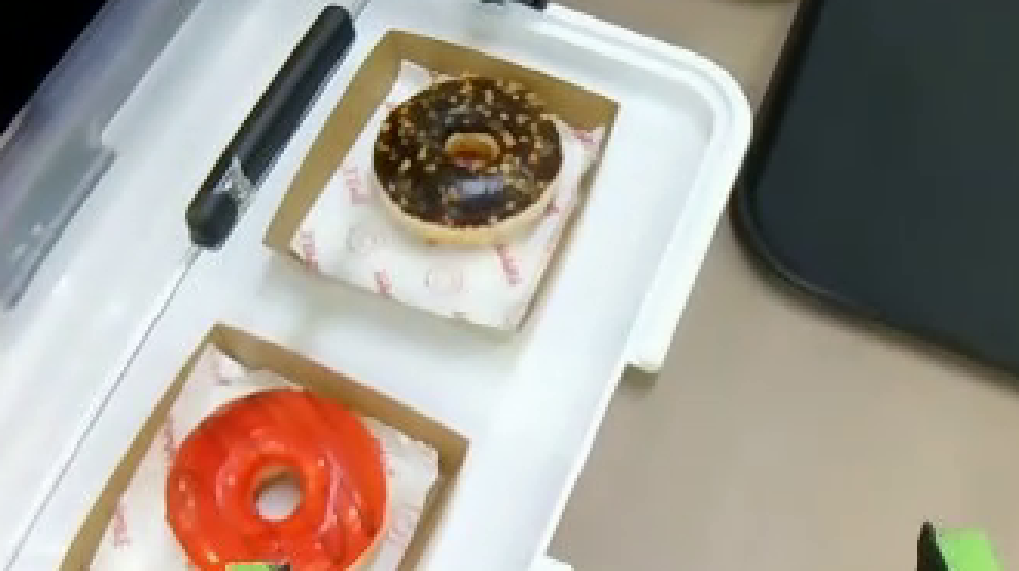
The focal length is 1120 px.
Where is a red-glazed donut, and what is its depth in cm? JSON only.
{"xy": [264, 436], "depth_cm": 46.0}
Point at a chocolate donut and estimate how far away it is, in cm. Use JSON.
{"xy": [470, 149], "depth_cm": 55.0}
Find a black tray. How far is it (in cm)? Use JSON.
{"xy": [971, 174], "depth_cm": 58.9}
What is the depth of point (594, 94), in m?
0.567
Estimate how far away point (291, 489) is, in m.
0.464
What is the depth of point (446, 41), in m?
0.576
